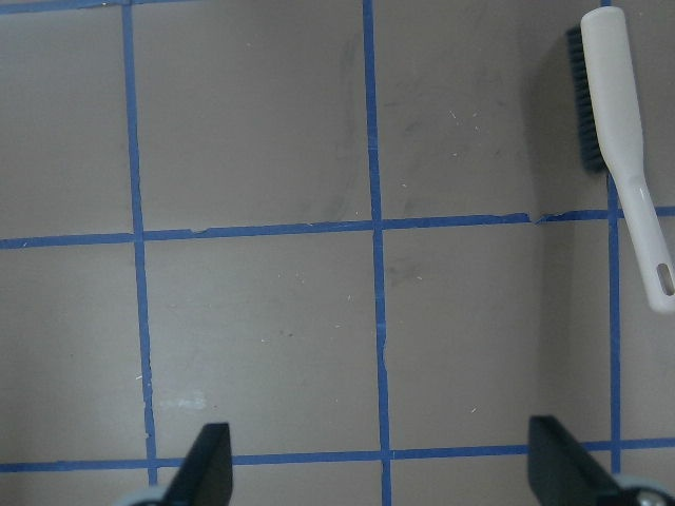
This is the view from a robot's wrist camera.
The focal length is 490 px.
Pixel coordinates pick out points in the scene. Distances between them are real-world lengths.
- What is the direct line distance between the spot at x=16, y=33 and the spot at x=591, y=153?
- My estimate is 58.9 centimetres.
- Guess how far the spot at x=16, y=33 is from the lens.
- About 49.1 centimetres from the camera.
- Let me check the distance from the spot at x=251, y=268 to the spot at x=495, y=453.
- It's about 31.5 centimetres.
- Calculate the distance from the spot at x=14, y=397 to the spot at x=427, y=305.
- 44.3 centimetres or so.
